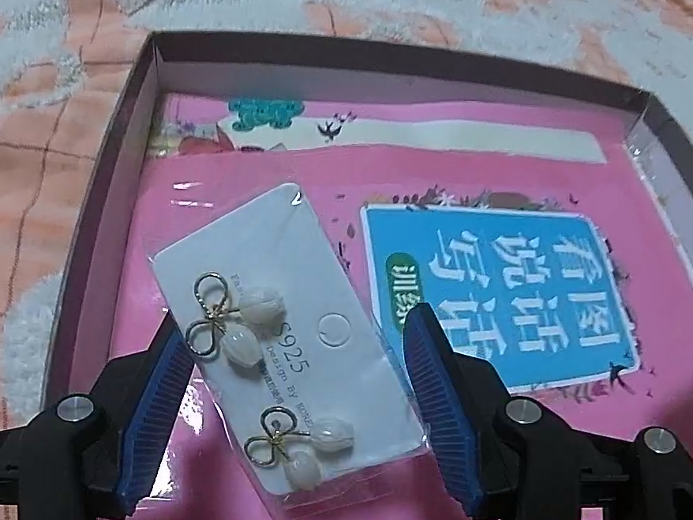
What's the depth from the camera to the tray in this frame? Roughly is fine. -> Maybe 204 millimetres.
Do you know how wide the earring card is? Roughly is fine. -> Approximately 37 millimetres.
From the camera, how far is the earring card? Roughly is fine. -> It's roughly 97 millimetres from the lens.
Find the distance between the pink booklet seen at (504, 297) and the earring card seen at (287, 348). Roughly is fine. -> About 120 millimetres.
